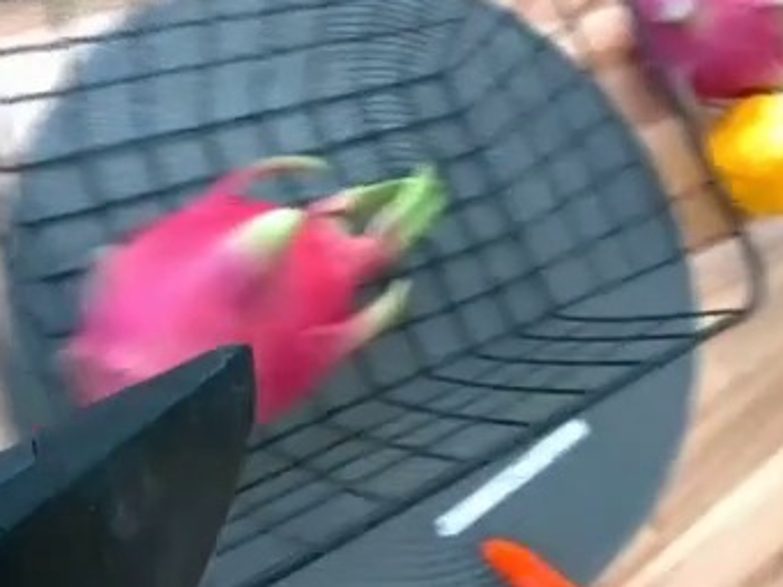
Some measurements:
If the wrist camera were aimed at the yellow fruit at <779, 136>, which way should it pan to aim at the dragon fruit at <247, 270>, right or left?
left
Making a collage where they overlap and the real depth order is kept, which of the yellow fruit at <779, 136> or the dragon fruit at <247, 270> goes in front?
the dragon fruit
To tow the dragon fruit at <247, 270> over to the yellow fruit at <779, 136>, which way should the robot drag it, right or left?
right
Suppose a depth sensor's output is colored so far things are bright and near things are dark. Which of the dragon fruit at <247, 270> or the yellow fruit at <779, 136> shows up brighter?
the yellow fruit
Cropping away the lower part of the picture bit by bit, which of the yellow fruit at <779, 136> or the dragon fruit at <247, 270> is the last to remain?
the yellow fruit
